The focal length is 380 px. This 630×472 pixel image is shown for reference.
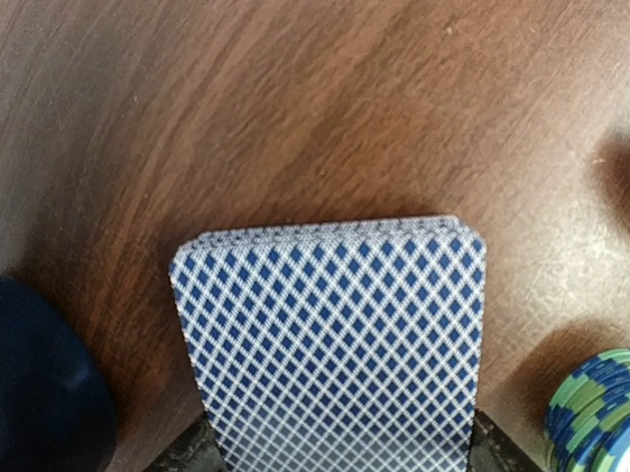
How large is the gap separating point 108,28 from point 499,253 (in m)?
0.117

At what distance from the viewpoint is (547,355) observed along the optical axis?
0.084m

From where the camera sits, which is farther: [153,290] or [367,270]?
[153,290]

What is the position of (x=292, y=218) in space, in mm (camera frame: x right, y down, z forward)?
(-5, -4, 86)

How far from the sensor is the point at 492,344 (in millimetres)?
86

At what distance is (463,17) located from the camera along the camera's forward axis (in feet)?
0.231

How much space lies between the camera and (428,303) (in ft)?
0.226

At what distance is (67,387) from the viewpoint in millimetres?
86

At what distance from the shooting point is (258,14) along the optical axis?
0.077 m

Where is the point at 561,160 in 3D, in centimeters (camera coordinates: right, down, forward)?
(5.7, -1.8, 7.4)

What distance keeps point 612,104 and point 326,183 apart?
7.4cm

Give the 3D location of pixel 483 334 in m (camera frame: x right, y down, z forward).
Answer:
(0.042, 0.025, 0.085)

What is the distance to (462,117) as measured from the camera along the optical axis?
2.98 inches

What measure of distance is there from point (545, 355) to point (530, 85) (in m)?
0.069

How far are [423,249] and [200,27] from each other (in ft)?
0.238

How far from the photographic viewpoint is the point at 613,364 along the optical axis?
75 millimetres

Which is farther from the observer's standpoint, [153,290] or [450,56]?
[153,290]

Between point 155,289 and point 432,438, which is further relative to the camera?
point 155,289

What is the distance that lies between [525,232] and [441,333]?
0.033 metres

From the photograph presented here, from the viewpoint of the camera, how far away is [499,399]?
89 mm

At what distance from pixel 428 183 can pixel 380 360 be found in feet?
0.129
